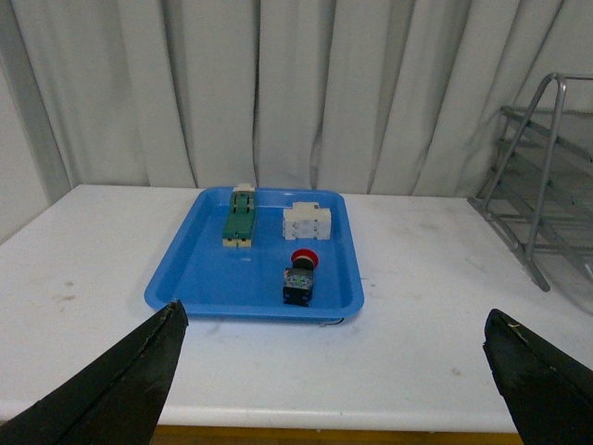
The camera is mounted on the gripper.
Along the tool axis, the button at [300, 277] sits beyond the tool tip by 29.9 centimeters.
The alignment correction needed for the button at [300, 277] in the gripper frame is 0.3 centimeters to the left and 22.1 centimeters down.
